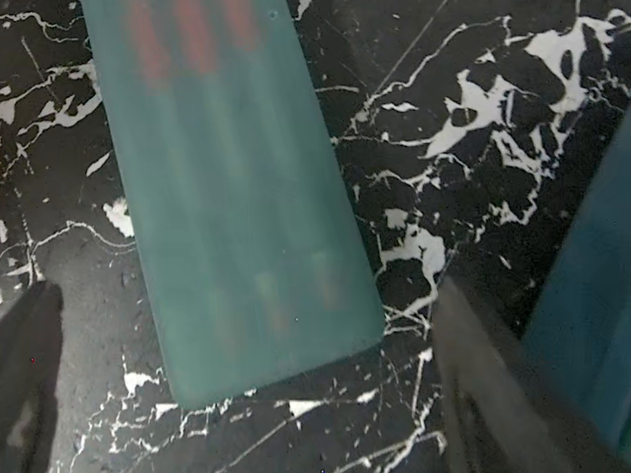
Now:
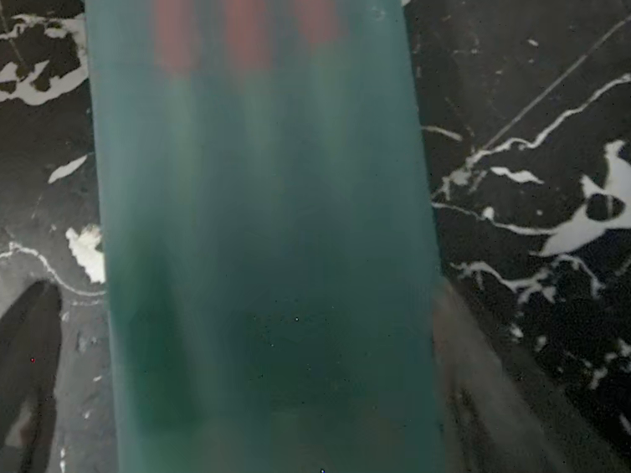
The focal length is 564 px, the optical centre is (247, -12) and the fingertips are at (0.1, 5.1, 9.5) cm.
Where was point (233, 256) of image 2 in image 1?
[211, 187]
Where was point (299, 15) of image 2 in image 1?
[226, 27]
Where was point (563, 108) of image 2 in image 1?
[424, 55]
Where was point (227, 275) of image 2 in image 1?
[209, 199]
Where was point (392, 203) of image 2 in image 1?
[308, 137]
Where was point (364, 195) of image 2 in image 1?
[285, 131]
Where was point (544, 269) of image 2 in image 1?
[429, 166]
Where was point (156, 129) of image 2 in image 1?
[151, 121]
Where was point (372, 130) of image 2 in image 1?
[288, 94]
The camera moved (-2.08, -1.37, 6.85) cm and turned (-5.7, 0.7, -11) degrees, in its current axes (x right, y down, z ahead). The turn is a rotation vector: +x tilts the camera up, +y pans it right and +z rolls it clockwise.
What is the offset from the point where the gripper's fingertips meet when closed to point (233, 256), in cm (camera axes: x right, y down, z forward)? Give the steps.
Match in image 1: (211, 187)
Lens distortion: small
Without the rotation = (211, 187) rotated by (5.7, -0.7, 11) degrees = (174, 116)
Disparity in y = 116 - 256 = -140 px
Pixels from centre = 116 - (-12) = 128 px
Depth = (focal length * move down - pixels from centre * move ahead) / disparity = (564 * (-1.37) - 128 * 6.85) / (-140) = (-772.68 - 876.8) / (-140) = -1649.48 / (-140) = 11.8 cm
Right of the camera ≈ -0.3 cm
Down from the camera ≈ 5.2 cm
Offset = (right, down, depth) - fingertips = (-0.3, 5.2, 11.8) - (0.1, 5.1, 9.5) = (-0.4, 0.1, 2.3) cm
If I closed now, would that point be between the fingertips? no
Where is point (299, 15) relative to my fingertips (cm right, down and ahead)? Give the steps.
Match in image 1: (226, 27)
Lens distortion: small
Without the rotation = (226, 27) rotated by (5.7, -0.7, 11) degrees = (217, -34)
Disparity in x = 217 - 299 = -82 px
Pixels from centre = 217 - 247 = -30 px
Depth = (focal length * move right - pixels from centre * move ahead) / disparity = (564 * (-2.08) - (-30) * 6.85) / (-82) = (-1173.12 - (-205.5)) / (-82) = -967.62 / (-82) = 11.8 cm
Right of the camera = (x - centre x) * depth / focal length = (299 - 247) * 11.8 / 564 = 1.1 cm
Down from the camera = (y - centre y) * depth / focal length = (15 - (-12)) * 11.8 / 564 = 0.6 cm
Offset = (right, down, depth) - fingertips = (1.1, 0.6, 11.8) - (0.1, 5.1, 9.5) = (1.0, -4.5, 2.3) cm
If I closed now, would that point be between the fingertips? no
